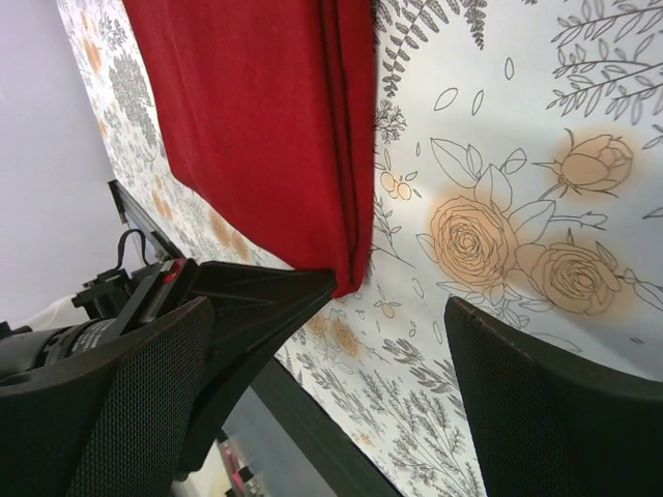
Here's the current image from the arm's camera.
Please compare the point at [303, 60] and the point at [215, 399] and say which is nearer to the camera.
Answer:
the point at [303, 60]
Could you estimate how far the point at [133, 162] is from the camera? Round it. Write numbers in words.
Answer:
twenty-three inches
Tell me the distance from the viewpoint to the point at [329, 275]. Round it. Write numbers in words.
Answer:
nine inches
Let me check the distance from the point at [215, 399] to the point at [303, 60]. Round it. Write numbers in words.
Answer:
six inches
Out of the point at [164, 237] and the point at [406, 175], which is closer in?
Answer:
the point at [406, 175]
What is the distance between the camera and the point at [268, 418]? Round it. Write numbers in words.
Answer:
twenty-one inches
